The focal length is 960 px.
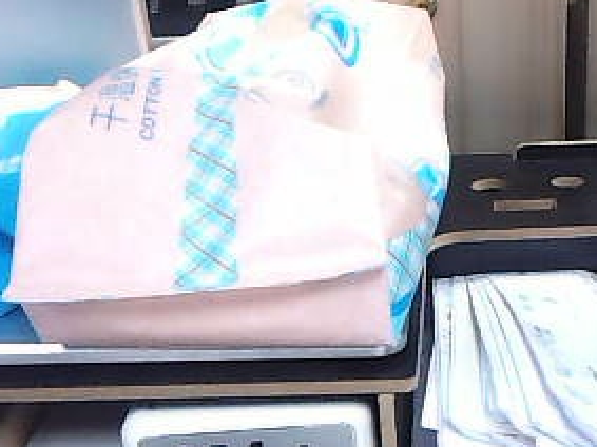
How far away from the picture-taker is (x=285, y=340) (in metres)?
0.281

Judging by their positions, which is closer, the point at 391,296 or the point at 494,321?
the point at 391,296

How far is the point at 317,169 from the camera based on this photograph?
0.895 ft

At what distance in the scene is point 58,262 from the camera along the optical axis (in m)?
0.274

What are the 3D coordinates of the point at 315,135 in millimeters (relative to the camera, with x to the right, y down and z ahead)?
(5, -25, 276)

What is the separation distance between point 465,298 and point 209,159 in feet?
0.413

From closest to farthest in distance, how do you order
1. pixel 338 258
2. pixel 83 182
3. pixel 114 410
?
pixel 338 258 < pixel 83 182 < pixel 114 410

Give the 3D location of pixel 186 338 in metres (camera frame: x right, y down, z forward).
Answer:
(-0.032, 0.033, 0.283)

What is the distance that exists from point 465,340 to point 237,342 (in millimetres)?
79

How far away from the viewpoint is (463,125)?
478mm

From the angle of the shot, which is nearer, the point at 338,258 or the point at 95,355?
the point at 338,258

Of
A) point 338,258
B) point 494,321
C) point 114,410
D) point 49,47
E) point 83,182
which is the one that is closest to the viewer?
point 338,258

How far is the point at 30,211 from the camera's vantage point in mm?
280

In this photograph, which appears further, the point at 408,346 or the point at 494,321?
the point at 494,321

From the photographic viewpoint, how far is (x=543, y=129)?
1.557 ft

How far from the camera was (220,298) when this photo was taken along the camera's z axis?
27.2 cm

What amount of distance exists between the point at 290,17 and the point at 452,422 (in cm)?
16.9

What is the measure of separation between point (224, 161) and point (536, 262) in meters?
0.154

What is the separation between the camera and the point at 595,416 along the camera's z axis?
9.99 inches

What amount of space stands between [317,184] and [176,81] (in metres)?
0.067

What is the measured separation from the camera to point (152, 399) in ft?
1.020

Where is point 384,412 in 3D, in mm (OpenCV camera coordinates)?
(26, 57, 288)

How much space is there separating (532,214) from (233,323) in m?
0.163
